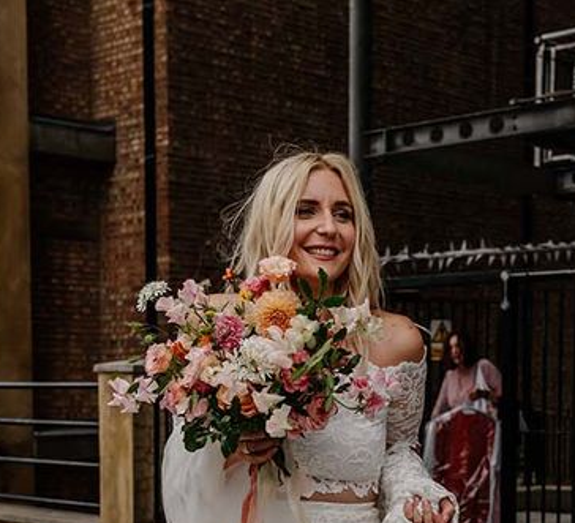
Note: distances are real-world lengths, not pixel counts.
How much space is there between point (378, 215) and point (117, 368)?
23.1ft

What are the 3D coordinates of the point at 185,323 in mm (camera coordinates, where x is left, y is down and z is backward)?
(242, 145, -2690)

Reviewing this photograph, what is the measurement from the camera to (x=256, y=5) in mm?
13617

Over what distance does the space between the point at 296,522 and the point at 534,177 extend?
9.23 metres

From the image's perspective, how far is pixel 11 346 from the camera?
42.3 feet

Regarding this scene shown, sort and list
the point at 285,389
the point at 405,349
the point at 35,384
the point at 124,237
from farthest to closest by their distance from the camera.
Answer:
the point at 124,237
the point at 35,384
the point at 405,349
the point at 285,389

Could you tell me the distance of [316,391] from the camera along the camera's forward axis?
2590mm

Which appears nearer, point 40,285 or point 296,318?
point 296,318

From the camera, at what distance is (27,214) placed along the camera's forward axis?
1298 centimetres

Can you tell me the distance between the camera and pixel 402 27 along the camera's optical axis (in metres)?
15.2

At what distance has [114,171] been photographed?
13452 mm

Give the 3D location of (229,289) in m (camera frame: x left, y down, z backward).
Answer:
(0.14, 0.07, -2.82)

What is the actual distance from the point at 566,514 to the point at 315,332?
9.87 m

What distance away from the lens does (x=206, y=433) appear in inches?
104

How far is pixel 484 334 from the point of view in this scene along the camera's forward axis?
371 inches

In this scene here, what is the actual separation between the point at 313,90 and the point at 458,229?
10.8 feet

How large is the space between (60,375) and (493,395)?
22.6 ft

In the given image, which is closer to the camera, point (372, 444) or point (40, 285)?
point (372, 444)

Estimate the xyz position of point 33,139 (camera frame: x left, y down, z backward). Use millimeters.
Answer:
(2964, -1430, -13057)

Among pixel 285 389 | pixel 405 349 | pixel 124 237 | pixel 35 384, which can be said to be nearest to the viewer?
pixel 285 389

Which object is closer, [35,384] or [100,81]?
[35,384]

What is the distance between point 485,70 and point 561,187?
503cm

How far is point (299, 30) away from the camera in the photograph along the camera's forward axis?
14196mm
